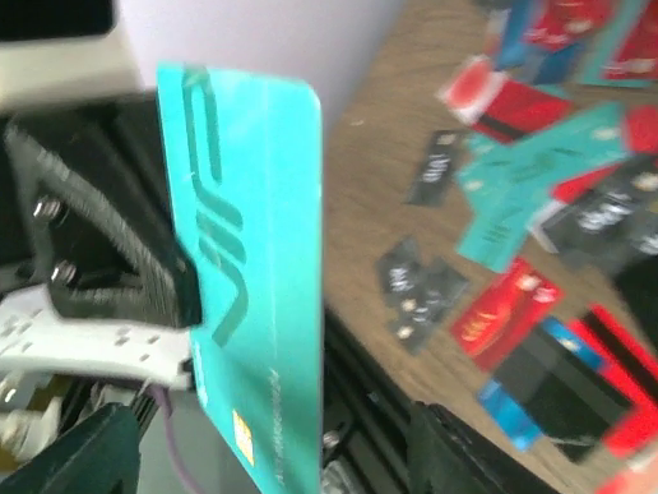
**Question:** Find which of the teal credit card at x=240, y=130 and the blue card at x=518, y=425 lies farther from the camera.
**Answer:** the blue card

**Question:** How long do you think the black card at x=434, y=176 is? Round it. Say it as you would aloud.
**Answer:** eight centimetres

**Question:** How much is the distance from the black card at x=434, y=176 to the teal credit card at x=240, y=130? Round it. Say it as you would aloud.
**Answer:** forty-seven centimetres

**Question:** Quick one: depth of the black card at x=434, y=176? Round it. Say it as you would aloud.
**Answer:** fifty-one centimetres

